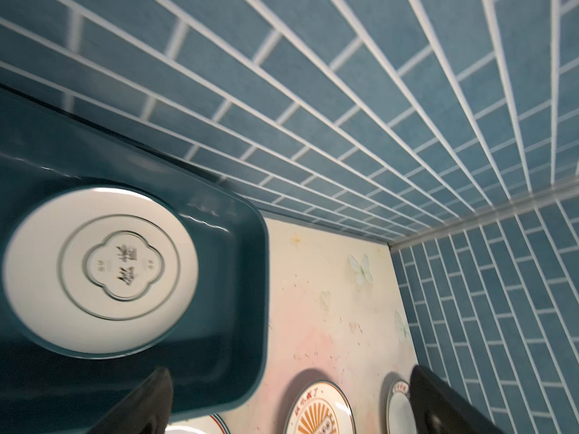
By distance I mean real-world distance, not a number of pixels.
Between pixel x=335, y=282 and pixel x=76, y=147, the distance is 50 centimeters.
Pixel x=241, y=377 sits 29 centimeters from the camera.
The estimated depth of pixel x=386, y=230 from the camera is 77 centimeters.
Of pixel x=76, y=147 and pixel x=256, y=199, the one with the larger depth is pixel x=256, y=199.
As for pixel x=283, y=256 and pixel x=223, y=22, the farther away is pixel x=283, y=256.
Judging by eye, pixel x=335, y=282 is 57 centimeters from the camera.
